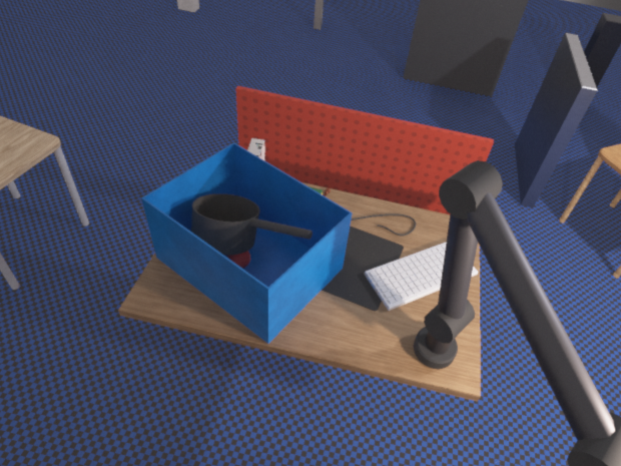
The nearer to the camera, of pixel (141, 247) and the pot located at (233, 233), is the pot located at (233, 233).
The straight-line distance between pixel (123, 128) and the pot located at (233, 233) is 1.81 m.
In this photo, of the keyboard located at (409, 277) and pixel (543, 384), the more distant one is pixel (543, 384).
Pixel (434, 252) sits 1.37 m from the camera.
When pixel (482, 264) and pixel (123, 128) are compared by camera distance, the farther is pixel (123, 128).
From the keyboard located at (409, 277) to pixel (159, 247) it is 0.66 m.
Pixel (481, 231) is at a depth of 0.81 m.
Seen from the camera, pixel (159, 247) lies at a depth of 1.26 m.
